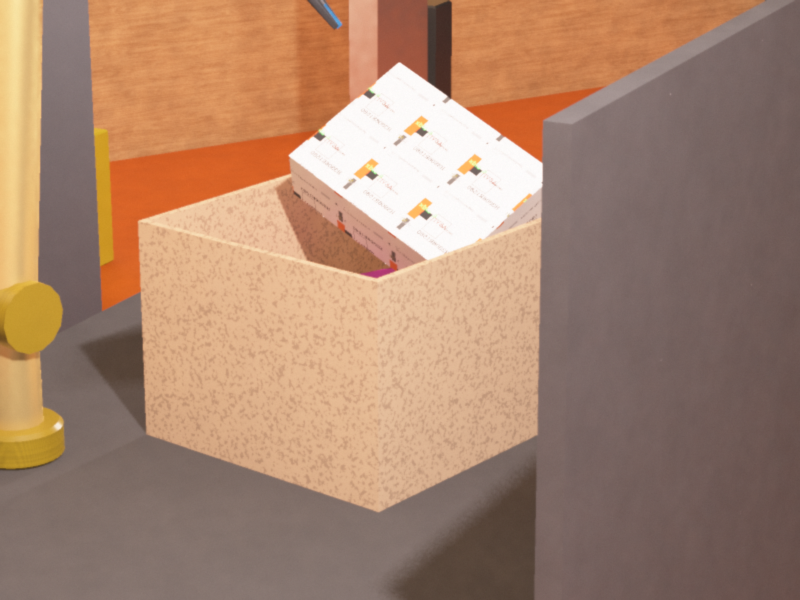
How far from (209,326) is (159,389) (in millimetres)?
107

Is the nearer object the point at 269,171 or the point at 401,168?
the point at 401,168

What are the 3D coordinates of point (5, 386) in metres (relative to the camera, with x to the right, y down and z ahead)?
(-0.373, 0.082, 2.194)

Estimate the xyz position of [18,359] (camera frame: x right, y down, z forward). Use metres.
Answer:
(-0.360, 0.056, 2.187)

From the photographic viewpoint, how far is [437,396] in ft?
7.037

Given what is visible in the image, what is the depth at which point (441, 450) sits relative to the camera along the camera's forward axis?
216.7cm

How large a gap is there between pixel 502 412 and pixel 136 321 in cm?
55.8

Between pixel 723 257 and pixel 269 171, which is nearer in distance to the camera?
pixel 723 257

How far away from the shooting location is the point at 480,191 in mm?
2242

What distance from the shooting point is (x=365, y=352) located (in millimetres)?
2071

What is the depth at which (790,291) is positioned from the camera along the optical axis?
76.06 inches

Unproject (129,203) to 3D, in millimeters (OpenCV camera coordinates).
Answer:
(-630, -225, 5401)

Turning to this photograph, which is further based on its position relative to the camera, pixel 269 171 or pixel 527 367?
pixel 269 171

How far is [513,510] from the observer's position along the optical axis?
6.933ft

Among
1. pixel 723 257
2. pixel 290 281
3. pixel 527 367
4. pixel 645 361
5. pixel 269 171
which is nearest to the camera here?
pixel 645 361

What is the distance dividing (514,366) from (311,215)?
0.308 meters

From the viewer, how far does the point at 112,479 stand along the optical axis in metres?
2.184

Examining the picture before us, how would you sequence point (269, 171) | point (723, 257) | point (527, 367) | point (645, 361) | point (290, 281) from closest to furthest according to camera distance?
point (645, 361)
point (723, 257)
point (290, 281)
point (527, 367)
point (269, 171)

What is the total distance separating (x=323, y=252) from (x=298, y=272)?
337 millimetres

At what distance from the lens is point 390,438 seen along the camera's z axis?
2.102 m

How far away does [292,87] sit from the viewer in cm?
597.7

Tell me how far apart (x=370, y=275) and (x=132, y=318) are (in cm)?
35.6

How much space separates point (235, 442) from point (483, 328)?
26.1cm
